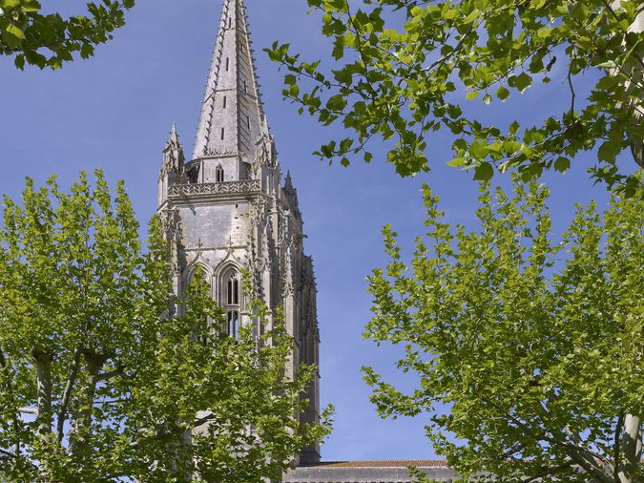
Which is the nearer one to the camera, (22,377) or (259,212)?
(22,377)

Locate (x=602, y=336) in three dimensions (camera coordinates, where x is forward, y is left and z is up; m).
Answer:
(19.56, -5.94, -2.01)

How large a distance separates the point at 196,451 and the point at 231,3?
6307 cm

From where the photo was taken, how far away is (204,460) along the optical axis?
65.8 feet

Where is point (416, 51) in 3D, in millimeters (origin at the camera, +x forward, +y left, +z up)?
(10114, -1027, 2070)

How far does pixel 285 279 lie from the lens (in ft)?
211

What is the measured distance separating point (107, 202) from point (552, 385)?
37.0ft

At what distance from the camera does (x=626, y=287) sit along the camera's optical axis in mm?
18920

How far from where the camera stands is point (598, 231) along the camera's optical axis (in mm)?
20742

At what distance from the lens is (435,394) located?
64.9ft

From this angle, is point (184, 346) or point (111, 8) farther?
point (184, 346)

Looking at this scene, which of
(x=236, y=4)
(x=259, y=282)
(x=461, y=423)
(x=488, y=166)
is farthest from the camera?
(x=236, y=4)

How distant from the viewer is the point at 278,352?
22.0 m

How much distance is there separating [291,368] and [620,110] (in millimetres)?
55373

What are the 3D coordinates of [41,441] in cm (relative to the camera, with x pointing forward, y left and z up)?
(1908, 560, -400)

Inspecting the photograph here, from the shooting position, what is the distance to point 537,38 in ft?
29.4

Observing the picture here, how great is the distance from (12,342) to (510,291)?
10.6 meters

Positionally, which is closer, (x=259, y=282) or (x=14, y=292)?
(x=14, y=292)

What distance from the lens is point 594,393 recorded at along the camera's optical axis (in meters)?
17.5

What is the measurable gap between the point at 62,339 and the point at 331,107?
12658 millimetres

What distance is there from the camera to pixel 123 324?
2067 centimetres

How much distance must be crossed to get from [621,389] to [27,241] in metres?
13.6

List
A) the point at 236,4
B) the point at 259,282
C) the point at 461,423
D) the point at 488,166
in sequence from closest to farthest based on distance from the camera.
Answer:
the point at 488,166 < the point at 461,423 < the point at 259,282 < the point at 236,4
